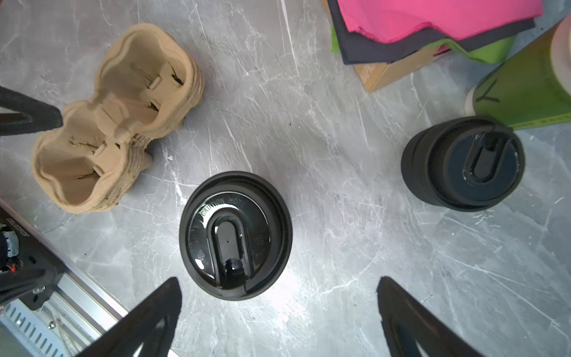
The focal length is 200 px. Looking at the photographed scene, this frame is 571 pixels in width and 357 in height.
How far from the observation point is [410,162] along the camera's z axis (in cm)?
22.7

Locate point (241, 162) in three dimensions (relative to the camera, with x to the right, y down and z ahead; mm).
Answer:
(-51, -13, 270)

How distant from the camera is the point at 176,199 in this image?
27.8 cm

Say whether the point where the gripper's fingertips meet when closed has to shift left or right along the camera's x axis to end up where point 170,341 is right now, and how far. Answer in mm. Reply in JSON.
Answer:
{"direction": "left", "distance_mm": 45}

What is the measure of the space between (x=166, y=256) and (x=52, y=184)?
5.69 inches

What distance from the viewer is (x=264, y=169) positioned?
0.266m

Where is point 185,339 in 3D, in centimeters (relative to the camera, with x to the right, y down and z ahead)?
(-12.4, 20.7, 26.6)

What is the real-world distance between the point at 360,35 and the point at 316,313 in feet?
0.949

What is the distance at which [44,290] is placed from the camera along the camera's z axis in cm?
28.4

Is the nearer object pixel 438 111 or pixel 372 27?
pixel 372 27

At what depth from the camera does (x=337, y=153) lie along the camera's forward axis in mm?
256

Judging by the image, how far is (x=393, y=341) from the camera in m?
0.082

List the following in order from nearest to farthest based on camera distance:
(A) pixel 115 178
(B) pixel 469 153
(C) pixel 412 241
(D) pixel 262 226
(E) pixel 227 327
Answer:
(D) pixel 262 226
(B) pixel 469 153
(A) pixel 115 178
(C) pixel 412 241
(E) pixel 227 327

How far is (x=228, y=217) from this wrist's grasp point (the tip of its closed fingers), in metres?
0.063

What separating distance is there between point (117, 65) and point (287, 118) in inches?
8.08

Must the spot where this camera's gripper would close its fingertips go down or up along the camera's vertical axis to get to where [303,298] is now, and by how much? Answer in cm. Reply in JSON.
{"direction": "down", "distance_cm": 9.7}

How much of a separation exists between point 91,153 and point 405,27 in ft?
1.288

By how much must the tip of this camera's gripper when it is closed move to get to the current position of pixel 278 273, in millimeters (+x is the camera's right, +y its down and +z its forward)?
(1, 17, 50)

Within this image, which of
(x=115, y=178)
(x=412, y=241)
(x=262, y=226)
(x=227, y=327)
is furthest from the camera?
(x=227, y=327)

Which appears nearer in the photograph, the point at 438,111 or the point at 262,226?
the point at 262,226

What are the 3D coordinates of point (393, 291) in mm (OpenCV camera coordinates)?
(47, 45, 82)

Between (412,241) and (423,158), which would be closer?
(423,158)

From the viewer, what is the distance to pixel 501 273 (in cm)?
22.7

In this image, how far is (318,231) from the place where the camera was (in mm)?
253

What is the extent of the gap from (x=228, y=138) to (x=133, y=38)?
0.478 ft

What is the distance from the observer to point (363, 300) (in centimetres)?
24.3

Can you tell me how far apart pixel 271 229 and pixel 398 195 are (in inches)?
7.27
